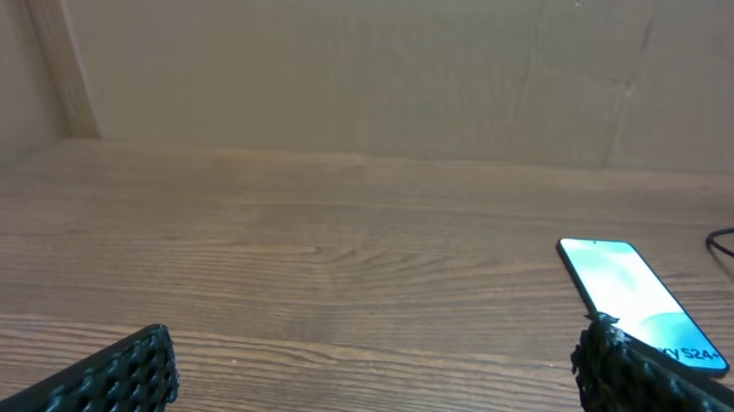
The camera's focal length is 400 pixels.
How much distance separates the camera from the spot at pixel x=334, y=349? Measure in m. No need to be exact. 0.30 m
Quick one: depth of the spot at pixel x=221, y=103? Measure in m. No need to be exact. 0.61 m
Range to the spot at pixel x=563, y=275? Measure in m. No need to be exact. 0.38 m
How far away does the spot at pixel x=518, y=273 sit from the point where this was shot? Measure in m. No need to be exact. 0.38 m
